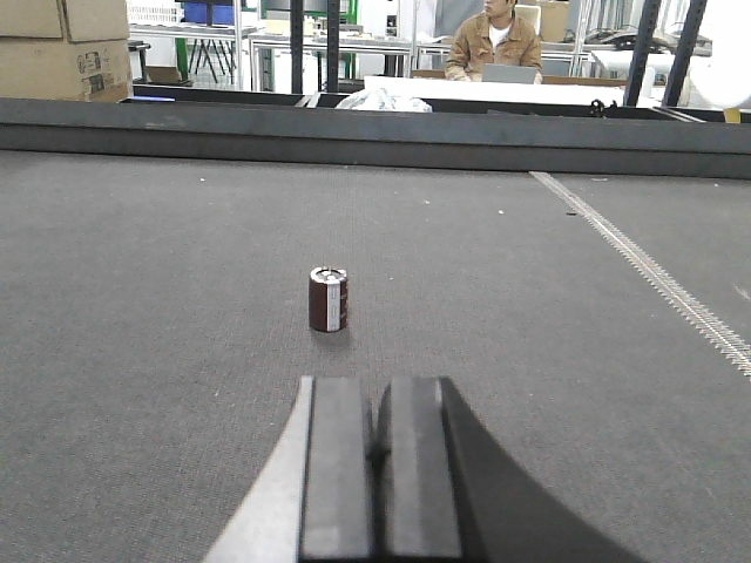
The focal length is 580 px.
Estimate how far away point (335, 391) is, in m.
0.105
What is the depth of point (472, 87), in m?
2.168
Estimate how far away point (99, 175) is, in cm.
77.4
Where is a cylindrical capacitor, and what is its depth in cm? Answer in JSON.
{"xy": [326, 286], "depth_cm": 41.7}
